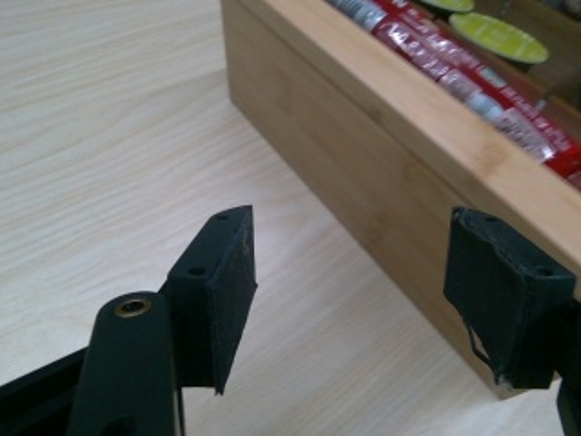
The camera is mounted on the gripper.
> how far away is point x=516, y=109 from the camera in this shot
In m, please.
0.153
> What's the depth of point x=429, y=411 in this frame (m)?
0.159
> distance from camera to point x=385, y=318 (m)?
0.182
